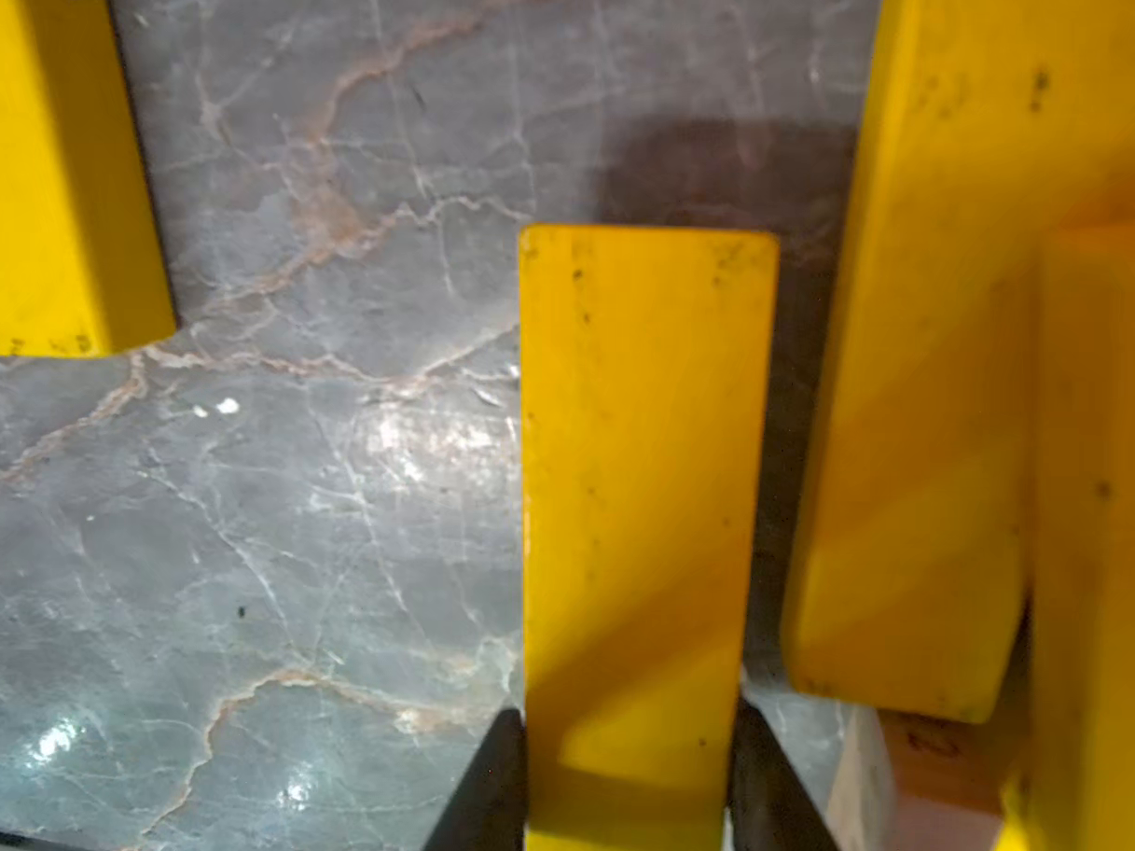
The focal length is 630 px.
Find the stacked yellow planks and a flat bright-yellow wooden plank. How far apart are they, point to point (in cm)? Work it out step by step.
Stacked yellow planks: pixel (967, 350), depth ≈ 7.5 cm
Flat bright-yellow wooden plank: pixel (632, 523), depth ≈ 8.1 cm
Difference across the image ≈ 4.5 cm
Depth difference = 8.1 − 7.5 = 0.6 cm
Distance = √(difference across the image² + depth difference²) = √(4.5² + 0.6²) = 4.5 cm
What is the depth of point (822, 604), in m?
0.087
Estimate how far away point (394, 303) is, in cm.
10.2
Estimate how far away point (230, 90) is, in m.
0.096
